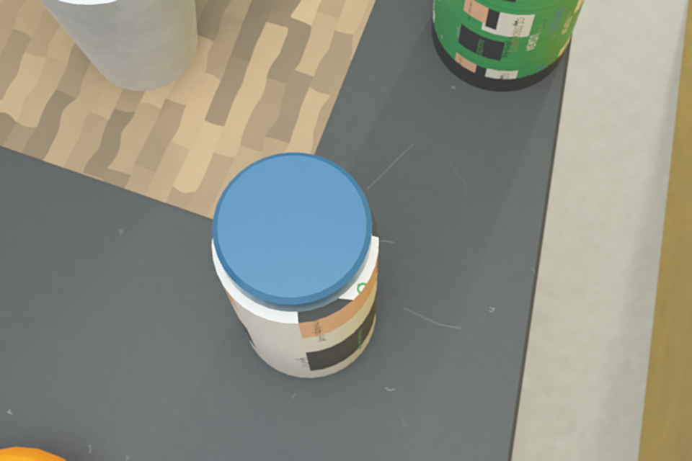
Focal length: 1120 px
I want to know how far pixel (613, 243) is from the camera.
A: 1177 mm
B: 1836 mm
A
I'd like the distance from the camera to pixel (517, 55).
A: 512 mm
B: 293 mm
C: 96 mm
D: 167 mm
A
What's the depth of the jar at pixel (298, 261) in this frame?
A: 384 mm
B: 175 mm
A
